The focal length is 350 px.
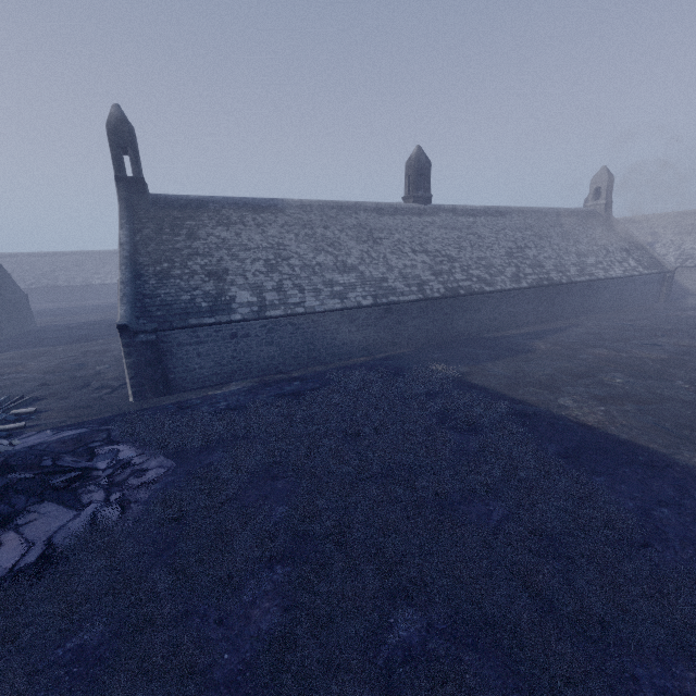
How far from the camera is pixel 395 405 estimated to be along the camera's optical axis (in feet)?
39.5

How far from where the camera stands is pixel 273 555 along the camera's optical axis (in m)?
6.42

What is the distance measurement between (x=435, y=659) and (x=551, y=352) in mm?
17425

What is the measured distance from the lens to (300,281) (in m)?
18.2

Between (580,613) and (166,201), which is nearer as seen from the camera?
(580,613)

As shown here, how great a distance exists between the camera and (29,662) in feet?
14.8

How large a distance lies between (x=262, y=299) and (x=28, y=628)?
524 inches

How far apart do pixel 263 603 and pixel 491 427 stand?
7.37 meters

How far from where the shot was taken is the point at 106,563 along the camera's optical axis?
6293mm

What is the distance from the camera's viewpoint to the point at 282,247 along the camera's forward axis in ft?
63.2

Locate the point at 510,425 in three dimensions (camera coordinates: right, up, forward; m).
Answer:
(4.61, -2.20, 9.86)

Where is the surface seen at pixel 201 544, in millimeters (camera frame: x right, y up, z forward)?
(-2701, -3625, 6426)

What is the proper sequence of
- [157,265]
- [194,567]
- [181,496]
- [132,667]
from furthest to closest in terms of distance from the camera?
[157,265] → [181,496] → [194,567] → [132,667]

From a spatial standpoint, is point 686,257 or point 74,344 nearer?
point 74,344

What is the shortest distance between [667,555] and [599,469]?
2.61 metres

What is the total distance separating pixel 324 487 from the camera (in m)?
7.80

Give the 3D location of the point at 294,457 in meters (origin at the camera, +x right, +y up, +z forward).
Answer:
(-1.46, -2.97, 9.46)

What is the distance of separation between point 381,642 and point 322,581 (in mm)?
1214

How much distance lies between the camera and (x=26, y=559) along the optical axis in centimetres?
645

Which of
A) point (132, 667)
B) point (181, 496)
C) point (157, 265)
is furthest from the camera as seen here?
point (157, 265)

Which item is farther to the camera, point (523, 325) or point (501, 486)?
point (523, 325)

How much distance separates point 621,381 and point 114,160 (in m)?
25.2

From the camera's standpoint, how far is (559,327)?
79.3 ft
